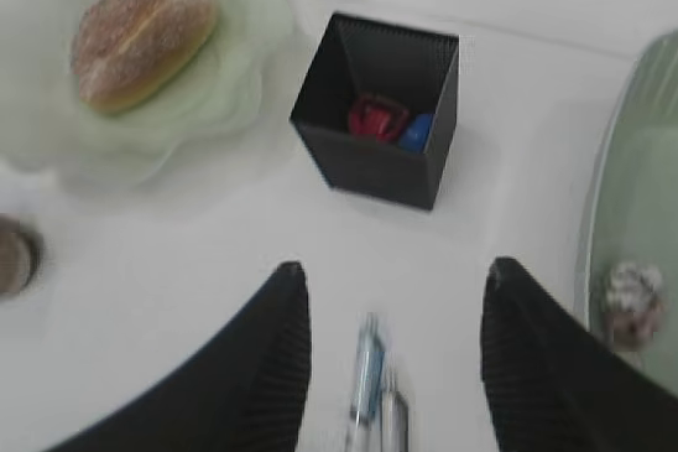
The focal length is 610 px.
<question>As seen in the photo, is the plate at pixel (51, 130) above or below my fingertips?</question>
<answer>Above</answer>
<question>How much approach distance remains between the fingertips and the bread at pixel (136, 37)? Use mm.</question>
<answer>Approximately 298mm</answer>
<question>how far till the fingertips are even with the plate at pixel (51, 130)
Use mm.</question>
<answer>Approximately 290mm</answer>
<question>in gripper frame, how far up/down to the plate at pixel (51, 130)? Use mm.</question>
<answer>87mm down</answer>
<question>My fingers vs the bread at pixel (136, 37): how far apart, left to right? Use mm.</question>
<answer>161mm left</answer>
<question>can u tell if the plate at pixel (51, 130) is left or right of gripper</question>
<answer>Left</answer>
